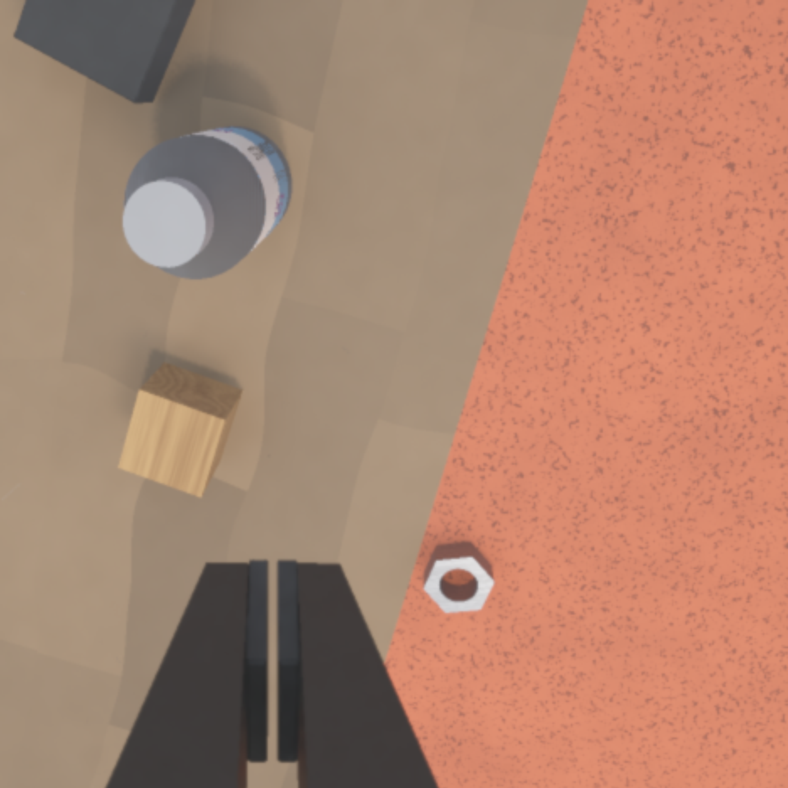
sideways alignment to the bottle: Left by 0.9 inches.
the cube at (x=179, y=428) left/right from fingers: Left by 1.8 inches.
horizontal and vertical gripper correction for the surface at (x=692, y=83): Right by 7.1 inches and up by 0.3 inches.
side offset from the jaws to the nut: Right by 4.0 inches.
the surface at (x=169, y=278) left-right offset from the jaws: Left by 2.1 inches.
